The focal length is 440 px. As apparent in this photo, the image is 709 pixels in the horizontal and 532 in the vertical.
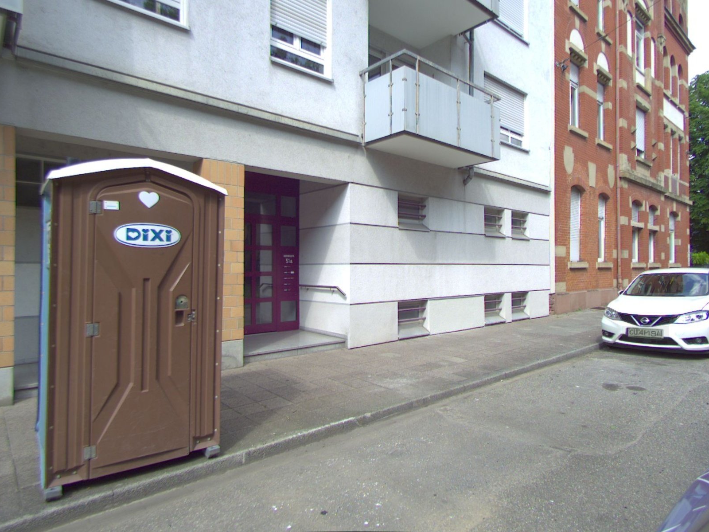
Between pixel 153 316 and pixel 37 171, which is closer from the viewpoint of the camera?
pixel 153 316

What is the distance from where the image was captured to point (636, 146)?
1706 centimetres

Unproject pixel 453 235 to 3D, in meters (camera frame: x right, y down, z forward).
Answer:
(2.17, -0.64, 9.61)

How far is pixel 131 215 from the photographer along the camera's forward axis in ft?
10.1

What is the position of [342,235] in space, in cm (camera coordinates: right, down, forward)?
(-21, -53, 785)

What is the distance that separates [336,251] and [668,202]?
19.4 meters

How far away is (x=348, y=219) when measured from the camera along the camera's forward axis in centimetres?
771

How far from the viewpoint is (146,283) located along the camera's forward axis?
3.16 meters

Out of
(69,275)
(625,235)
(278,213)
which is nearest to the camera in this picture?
(69,275)

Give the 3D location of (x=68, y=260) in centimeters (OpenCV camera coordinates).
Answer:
(-186, -4, 288)

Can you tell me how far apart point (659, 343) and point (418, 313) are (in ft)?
13.8

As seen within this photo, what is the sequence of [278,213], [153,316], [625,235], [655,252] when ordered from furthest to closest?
1. [655,252]
2. [625,235]
3. [278,213]
4. [153,316]

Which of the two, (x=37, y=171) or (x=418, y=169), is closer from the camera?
(x=37, y=171)

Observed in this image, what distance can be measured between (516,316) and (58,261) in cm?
1061

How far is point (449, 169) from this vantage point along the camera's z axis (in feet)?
31.1

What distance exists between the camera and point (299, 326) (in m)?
8.77

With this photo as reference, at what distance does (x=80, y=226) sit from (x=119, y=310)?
1.95 feet

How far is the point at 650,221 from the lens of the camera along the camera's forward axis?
17.9 m

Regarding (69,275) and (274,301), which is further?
(274,301)

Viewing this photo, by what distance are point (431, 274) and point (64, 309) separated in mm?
7135

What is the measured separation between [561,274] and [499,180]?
4.02 meters

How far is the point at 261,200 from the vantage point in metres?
10.1

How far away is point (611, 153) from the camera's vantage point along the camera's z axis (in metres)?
15.7
